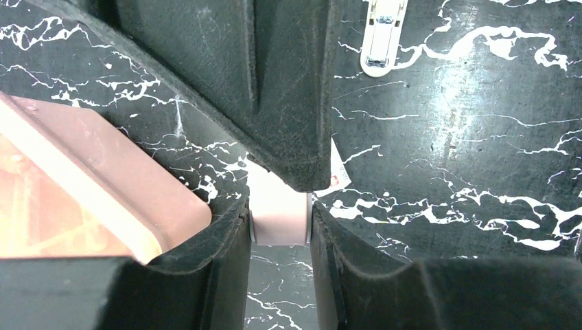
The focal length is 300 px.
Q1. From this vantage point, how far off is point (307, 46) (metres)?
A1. 0.083 metres

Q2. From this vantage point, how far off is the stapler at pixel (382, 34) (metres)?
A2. 0.232 metres

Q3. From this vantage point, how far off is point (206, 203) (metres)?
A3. 0.309 metres

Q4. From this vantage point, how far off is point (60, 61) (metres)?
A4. 0.331 metres

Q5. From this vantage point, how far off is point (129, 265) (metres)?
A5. 0.039 metres

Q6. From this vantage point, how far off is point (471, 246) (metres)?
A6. 0.248 metres

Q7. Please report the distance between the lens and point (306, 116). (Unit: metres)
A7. 0.091 metres

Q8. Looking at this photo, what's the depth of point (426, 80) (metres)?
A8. 0.238 metres

